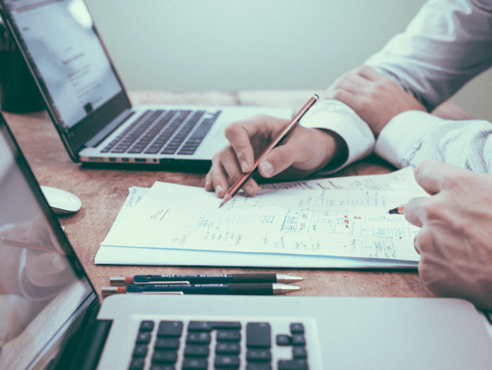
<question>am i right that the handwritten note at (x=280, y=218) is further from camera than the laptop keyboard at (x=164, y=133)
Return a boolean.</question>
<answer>False</answer>
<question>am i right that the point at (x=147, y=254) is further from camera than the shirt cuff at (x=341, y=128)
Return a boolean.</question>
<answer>False</answer>
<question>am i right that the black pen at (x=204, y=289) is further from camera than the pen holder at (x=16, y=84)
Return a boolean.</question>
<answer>False</answer>
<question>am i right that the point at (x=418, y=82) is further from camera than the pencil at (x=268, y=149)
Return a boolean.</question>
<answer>True</answer>
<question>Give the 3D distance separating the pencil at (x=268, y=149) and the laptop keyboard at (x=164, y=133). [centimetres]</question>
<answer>Approximately 15.4 centimetres.</answer>
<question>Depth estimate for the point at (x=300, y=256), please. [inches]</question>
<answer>Approximately 12.1 inches.</answer>
